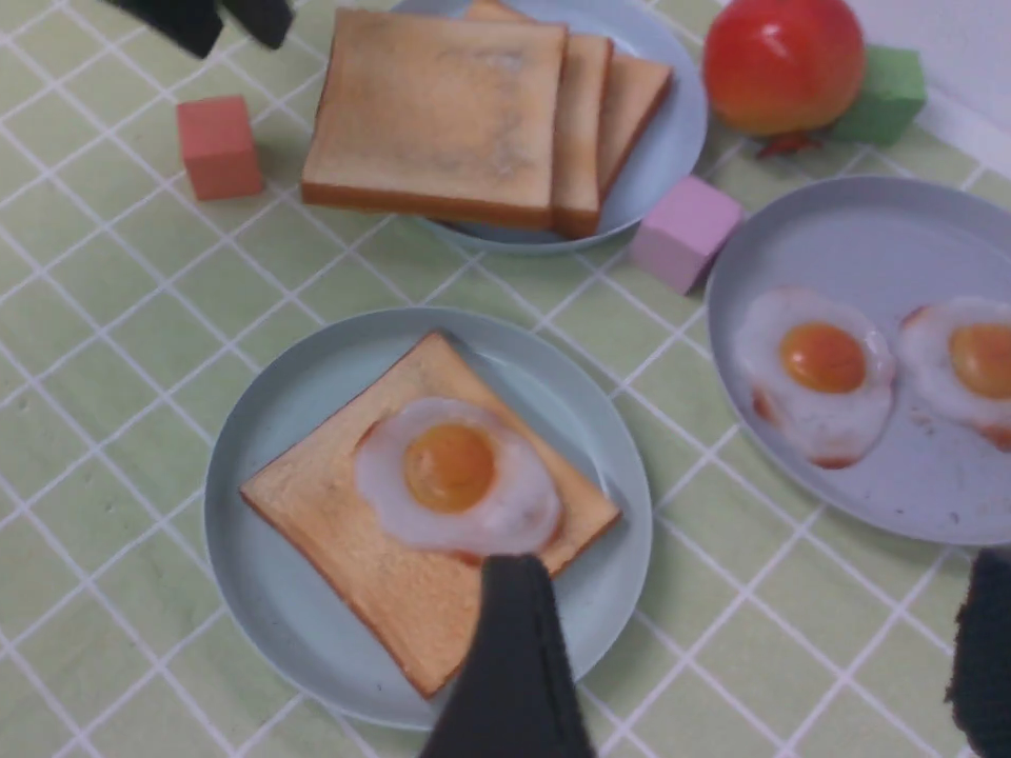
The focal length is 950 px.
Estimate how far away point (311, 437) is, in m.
0.41
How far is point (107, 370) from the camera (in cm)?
45.0
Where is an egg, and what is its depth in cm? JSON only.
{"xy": [811, 348], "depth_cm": 43.7}
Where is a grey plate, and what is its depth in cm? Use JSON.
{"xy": [296, 619], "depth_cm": 39.5}
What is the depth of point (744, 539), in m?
0.41
